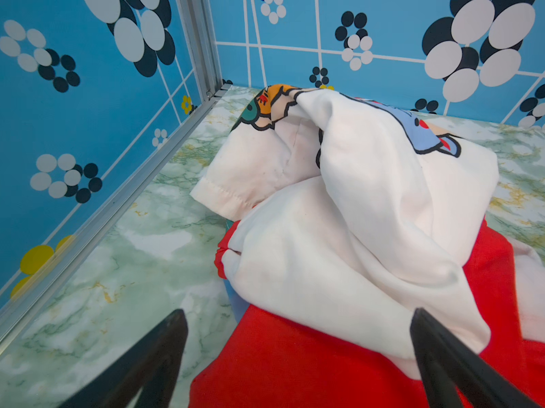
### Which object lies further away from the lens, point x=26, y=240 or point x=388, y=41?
Point x=388, y=41.

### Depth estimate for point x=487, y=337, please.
Roughly 4.7 inches.

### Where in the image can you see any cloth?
x=345, y=218

